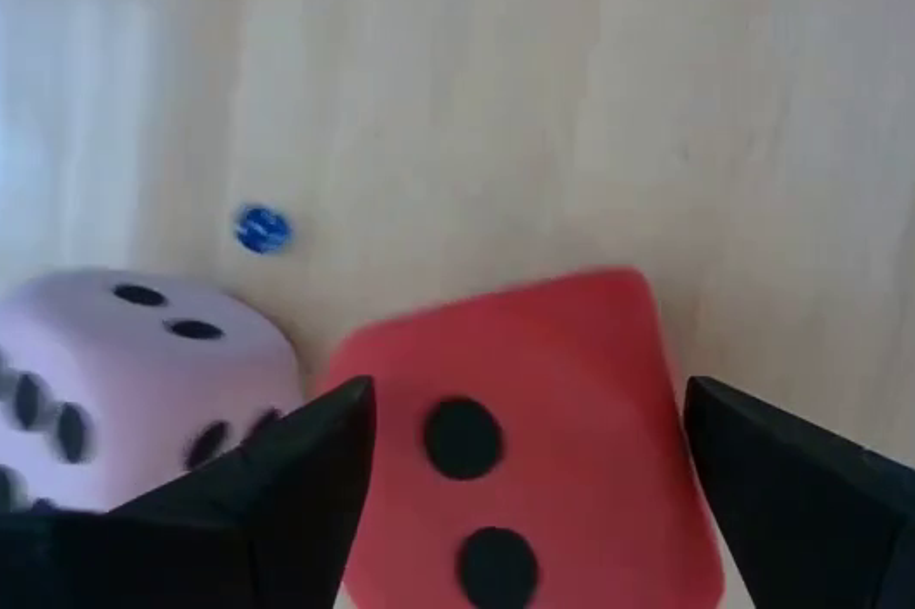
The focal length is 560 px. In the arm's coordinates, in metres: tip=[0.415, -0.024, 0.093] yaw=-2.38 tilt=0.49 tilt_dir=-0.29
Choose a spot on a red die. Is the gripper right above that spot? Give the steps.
Red die: pixel (510, 439)
Where the gripper would land: (525, 401)
Offset right in the picture ~ -0.003 m
Offset up in the picture ~ -0.008 m
Picture right, in the arm's axes = (cos(yaw), sin(yaw)) = (cos(-2.38), sin(-2.38)) = (-0.724, -0.690)
Picture up, in the arm's axes = (-sin(yaw), cos(yaw)) = (0.690, -0.724)
Move = offset right * picture right + offset up * picture up = -0.003 * (-0.724, -0.690) + (-0.008) * (0.690, -0.724) = (-0.003, 0.008) m
Target = tip + move = (0.415, -0.024) + (-0.003, 0.008) = (0.412, -0.016) m
Distance to move = sqrt((-0.003)**2 + 0.008**2) = 0.009 m
Lined up (within 0.02 m)? 0.009 < 0.02, so yes
